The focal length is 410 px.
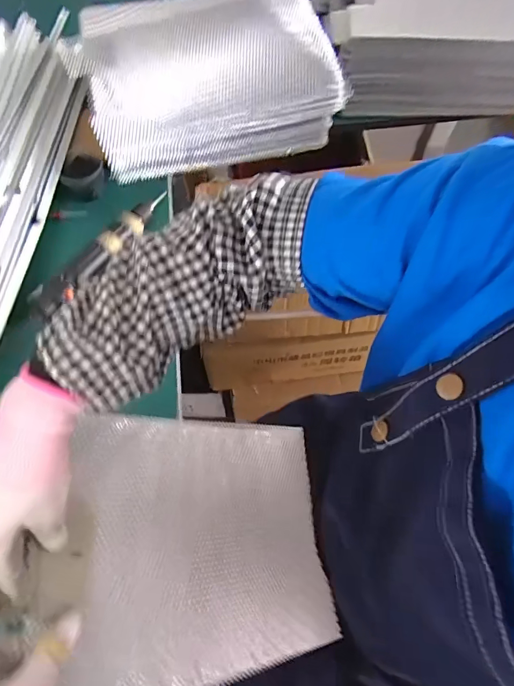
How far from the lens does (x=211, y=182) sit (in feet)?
2.647

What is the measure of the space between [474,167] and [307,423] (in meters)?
0.408

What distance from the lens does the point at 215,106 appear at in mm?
576

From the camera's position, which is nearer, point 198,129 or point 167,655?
point 167,655

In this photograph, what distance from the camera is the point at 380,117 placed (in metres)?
0.689

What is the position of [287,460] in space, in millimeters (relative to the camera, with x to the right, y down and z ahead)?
(41, 158, 542)

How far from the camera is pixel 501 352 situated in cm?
22.4

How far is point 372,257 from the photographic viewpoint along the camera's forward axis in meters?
0.286

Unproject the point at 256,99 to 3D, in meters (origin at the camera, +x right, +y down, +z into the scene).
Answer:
(0.000, -0.333, 0.582)

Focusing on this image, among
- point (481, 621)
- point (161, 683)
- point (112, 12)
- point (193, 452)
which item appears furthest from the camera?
point (112, 12)

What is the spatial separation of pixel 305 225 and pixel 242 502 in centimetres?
35.0

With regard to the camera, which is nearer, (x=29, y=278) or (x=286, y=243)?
(x=286, y=243)

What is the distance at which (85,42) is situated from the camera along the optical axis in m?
0.627

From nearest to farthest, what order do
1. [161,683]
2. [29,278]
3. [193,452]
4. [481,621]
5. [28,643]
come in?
[481,621]
[28,643]
[161,683]
[193,452]
[29,278]

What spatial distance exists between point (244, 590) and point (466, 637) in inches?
11.83

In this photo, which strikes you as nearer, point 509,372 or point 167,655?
point 509,372

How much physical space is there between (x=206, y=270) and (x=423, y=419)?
186mm

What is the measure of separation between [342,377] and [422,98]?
591 millimetres

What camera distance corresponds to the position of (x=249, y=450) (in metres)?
0.529

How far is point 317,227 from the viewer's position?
296mm

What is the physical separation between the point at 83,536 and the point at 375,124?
28.59 inches

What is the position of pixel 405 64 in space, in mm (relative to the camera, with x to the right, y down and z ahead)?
(210, -393, 603)

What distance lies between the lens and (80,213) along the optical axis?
0.616 metres
